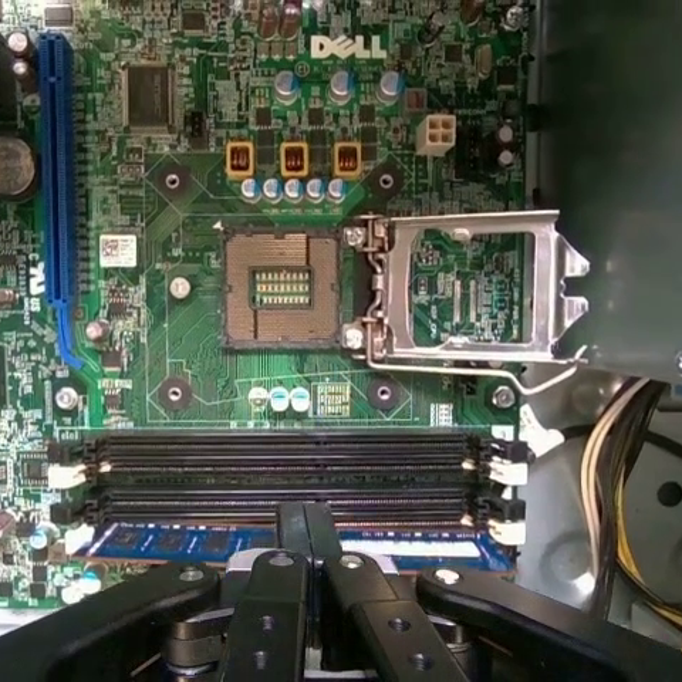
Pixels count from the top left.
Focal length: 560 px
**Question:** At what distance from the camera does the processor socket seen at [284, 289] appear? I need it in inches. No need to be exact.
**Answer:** 8 inches.

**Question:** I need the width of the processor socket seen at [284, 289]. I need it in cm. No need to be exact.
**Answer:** Roughly 4 centimetres.

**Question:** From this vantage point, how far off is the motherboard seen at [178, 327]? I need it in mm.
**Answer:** The depth is 202 millimetres.

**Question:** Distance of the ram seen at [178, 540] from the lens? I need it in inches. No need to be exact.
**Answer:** Close to 7 inches.

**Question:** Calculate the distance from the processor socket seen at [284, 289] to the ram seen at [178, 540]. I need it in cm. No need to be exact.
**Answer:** They're about 9 centimetres apart.

